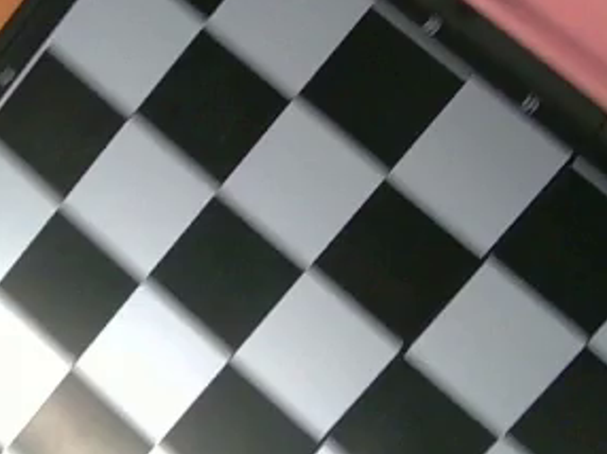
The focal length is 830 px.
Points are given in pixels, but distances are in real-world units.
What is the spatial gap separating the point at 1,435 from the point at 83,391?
0.028 metres

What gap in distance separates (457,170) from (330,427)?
0.074 meters

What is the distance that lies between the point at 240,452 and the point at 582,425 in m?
0.087

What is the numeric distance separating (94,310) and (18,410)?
0.037m

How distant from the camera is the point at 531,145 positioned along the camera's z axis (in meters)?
0.211

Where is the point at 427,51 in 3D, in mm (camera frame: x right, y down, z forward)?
(31, -44, 214)

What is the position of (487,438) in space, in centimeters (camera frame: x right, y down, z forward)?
(4.6, 5.3, 21.2)

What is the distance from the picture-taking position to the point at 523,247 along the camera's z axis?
0.692 feet

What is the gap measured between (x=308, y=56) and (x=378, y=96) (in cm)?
2.1

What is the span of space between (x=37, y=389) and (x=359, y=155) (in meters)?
0.110

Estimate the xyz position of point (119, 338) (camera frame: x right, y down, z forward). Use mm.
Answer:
(-50, 30, 224)

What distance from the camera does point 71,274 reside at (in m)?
0.226

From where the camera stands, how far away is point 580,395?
0.209 m

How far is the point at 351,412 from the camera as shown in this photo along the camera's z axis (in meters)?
0.216

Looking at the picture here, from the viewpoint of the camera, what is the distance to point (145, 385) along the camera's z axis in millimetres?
224

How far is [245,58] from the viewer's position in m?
0.219

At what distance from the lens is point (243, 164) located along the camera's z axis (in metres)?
0.220

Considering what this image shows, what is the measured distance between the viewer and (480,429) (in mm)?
212
